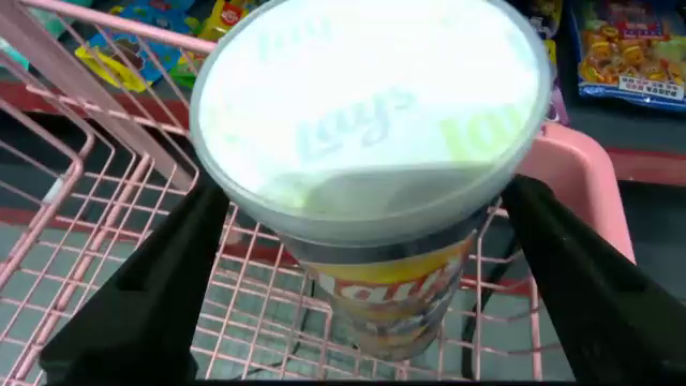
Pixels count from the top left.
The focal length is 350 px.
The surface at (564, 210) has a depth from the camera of 104 millimeters.
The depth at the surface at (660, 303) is 75 millimeters.
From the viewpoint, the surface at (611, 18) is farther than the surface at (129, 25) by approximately 295 millimeters.
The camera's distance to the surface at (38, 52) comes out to 243 millimeters.
